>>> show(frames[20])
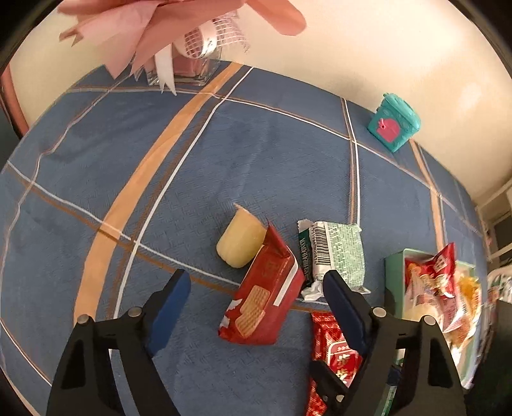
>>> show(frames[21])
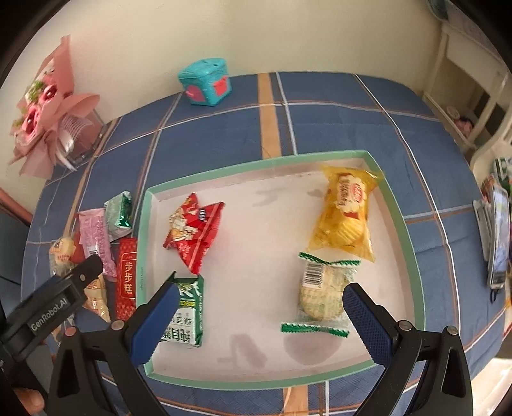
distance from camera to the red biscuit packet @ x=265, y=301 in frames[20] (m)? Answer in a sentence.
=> The red biscuit packet @ x=265, y=301 in frames[20] is at a depth of 0.106 metres.
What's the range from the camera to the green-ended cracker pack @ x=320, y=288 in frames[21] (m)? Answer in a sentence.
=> From the look of it, the green-ended cracker pack @ x=320, y=288 in frames[21] is 0.165 metres from the camera.
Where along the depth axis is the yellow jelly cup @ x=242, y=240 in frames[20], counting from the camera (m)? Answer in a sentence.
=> The range from the camera to the yellow jelly cup @ x=242, y=240 in frames[20] is 0.135 metres.
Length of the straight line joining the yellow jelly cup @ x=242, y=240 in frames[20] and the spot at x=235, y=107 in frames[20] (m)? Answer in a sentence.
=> The estimated distance from the spot at x=235, y=107 in frames[20] to the yellow jelly cup @ x=242, y=240 in frames[20] is 0.196 metres.
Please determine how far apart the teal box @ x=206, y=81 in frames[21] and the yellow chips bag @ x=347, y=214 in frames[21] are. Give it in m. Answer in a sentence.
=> From the teal box @ x=206, y=81 in frames[21] to the yellow chips bag @ x=347, y=214 in frames[21] it is 0.326 metres.
